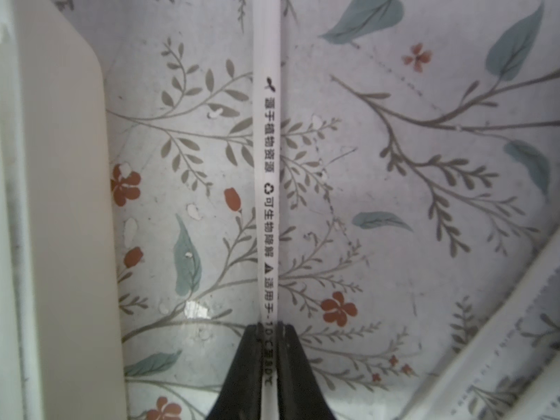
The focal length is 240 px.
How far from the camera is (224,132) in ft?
0.322

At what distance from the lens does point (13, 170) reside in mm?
61

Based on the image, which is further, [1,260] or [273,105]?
[273,105]

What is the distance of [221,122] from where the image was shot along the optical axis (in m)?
0.098

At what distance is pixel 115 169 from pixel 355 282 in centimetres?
11.2

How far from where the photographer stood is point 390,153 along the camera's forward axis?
0.329ft

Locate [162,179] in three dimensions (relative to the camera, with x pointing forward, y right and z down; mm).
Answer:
(98, -51, -12)

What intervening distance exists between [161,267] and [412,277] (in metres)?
0.107

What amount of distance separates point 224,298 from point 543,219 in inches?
5.38

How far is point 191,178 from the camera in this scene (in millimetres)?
99

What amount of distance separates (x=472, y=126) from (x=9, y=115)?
0.520ft

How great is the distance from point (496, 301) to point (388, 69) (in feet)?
0.332

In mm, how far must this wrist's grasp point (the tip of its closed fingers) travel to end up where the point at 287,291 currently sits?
19

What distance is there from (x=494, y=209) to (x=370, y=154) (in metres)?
0.056

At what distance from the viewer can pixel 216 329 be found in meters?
0.102

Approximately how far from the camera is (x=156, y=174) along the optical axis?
0.098 meters

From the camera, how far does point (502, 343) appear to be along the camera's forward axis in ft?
0.327

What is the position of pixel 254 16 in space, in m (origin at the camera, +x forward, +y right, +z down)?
(0.095, -0.011, -0.074)

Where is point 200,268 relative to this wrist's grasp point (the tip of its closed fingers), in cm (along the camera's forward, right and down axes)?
(0.5, -3.1, -2.6)

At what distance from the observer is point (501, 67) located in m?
0.099

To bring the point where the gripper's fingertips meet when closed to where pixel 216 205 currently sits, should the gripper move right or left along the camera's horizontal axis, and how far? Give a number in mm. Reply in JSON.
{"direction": "left", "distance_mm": 23}

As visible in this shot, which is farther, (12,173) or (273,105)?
(273,105)

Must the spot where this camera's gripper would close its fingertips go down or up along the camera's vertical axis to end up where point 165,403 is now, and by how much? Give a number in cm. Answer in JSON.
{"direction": "down", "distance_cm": 3.1}

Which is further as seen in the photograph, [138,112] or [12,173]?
[138,112]

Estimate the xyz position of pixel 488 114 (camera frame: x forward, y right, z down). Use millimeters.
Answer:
(100, 85, -36)
